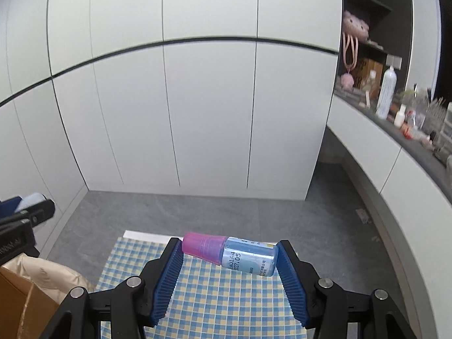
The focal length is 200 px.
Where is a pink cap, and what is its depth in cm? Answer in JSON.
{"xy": [205, 247], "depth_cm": 12.2}
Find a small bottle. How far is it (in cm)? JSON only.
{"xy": [236, 254], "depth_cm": 11.7}
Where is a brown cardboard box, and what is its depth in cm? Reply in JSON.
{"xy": [366, 65], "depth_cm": 98.1}
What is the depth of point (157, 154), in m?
1.249
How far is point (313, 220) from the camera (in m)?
1.291
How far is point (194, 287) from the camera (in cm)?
50.4
